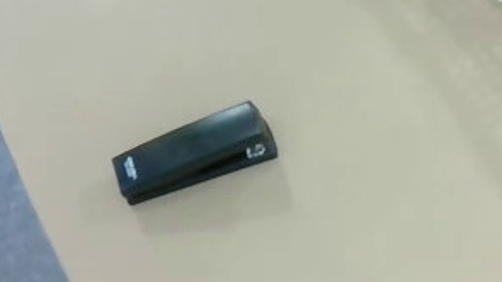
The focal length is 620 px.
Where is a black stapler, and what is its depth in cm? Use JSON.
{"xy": [227, 141], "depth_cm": 42.7}
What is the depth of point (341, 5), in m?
0.510
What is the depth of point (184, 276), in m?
0.448
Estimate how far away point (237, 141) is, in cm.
42.6
